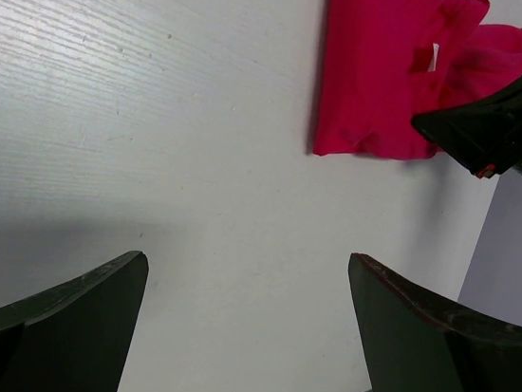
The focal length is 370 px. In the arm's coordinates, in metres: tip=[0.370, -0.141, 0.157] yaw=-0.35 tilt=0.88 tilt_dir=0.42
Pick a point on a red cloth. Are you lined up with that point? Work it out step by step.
Red cloth: pixel (383, 30)
Spot straight below the gripper: (117, 194)
Error right in the picture: about 0.219 m
Error up in the picture: about 0.115 m
Picture right, in the arm's axes = (cos(yaw), sin(yaw)) = (cos(-0.35), sin(-0.35)) = (0.939, -0.343)
Picture up, in the arm's axes = (-sin(yaw), cos(yaw)) = (0.343, 0.939)
Move = error right * picture right + error up * picture up = 0.219 * (0.939, -0.343) + 0.115 * (0.343, 0.939) = (0.245, 0.033) m
Goal = tip + move = (0.370, -0.141) + (0.245, 0.033) = (0.615, -0.108) m
Distance to move = sqrt(0.245^2 + 0.033^2) = 0.247 m
Lined up (within 0.02 m)? 0.247 >= 0.02, so no
